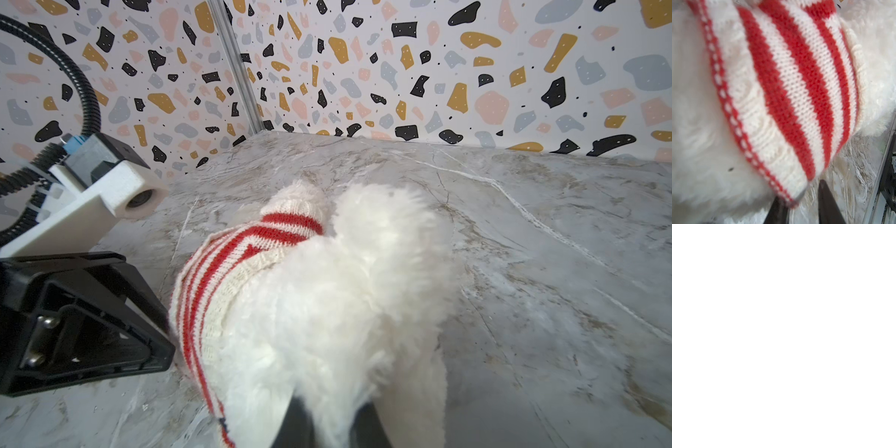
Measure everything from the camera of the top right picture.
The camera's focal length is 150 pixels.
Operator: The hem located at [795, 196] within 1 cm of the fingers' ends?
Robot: no
